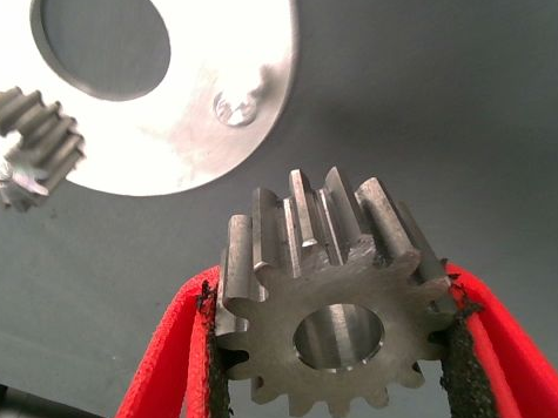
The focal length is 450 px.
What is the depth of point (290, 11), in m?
0.153
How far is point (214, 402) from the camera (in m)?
0.068
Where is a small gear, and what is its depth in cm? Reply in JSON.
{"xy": [335, 297], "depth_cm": 7.5}
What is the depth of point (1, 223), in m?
0.229
